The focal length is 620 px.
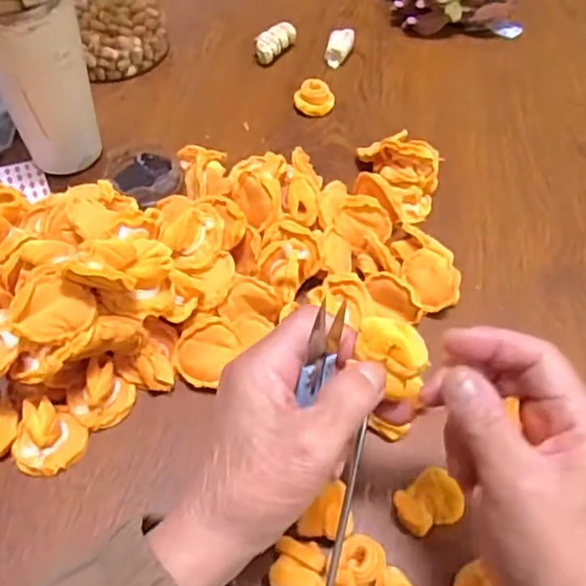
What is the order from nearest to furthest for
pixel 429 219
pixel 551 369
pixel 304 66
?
pixel 551 369, pixel 429 219, pixel 304 66

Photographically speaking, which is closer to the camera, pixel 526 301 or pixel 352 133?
pixel 526 301

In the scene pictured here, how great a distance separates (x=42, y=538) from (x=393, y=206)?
348mm

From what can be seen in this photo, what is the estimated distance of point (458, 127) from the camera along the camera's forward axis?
613 mm

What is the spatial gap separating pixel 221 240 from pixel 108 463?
0.172 meters

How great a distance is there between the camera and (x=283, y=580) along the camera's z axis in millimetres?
346

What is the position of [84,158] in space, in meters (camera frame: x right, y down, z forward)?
(-0.184, -0.119, 0.550)

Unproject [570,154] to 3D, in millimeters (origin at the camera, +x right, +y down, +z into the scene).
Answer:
(261, -130, 589)

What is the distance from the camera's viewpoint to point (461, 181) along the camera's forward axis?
22.36 inches

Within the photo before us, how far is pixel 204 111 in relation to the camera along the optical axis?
0.624m

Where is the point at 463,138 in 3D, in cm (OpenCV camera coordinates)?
(16.4, -14.9, 60.3)

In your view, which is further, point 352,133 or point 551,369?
point 352,133

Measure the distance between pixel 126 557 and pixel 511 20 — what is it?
70.7 centimetres

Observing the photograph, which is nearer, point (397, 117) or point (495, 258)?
point (495, 258)

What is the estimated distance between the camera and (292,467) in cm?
25.6

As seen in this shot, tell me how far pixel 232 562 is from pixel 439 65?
57.7 centimetres

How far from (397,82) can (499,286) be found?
0.275 m

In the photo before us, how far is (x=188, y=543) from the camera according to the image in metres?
0.263

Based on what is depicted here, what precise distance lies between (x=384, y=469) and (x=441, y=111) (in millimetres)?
383

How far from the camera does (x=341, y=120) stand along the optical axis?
2.038ft

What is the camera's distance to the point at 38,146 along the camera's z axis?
0.537 metres

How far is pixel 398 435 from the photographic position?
1.362 feet

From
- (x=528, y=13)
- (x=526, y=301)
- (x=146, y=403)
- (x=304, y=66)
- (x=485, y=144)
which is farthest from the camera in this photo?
(x=528, y=13)
